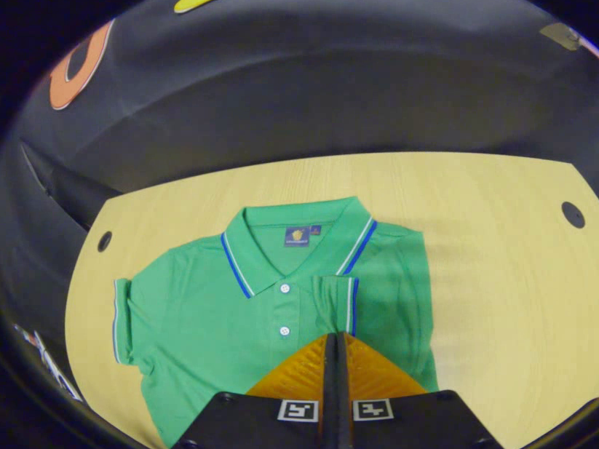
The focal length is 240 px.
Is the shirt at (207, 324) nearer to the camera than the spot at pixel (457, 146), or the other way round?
The nearer one is the shirt at (207, 324).
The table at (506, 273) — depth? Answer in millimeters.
I'd say 168 millimeters.
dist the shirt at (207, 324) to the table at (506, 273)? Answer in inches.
~12.7 inches
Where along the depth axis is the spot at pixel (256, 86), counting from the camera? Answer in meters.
I'd estimate 0.247 meters.
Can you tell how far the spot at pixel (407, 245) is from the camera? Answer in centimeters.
I'd estimate 22.0 centimeters.
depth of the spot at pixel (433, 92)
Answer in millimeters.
Estimated at 217 millimeters.
